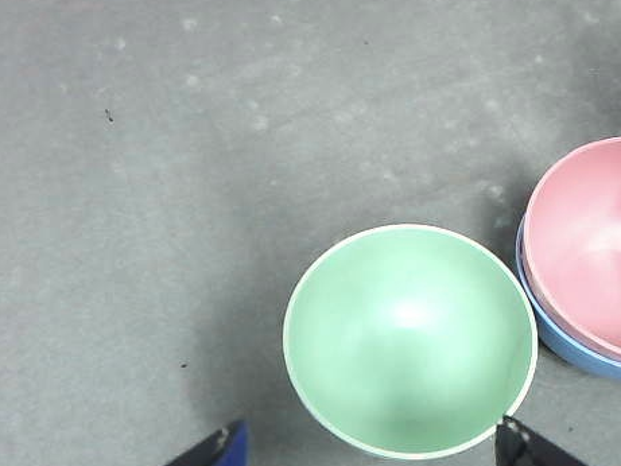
- how far is the green bowl located at (411, 326) away from the gripper tips
- approx. 12.0 inches
- Looking at the image, does the blue bowl located at (561, 344) sit to the right of the end effector? Yes or no?
- yes
- Estimate how much forward motion is left before the fingertips draw even with the blue bowl located at (561, 344).
- approx. 9.2 inches
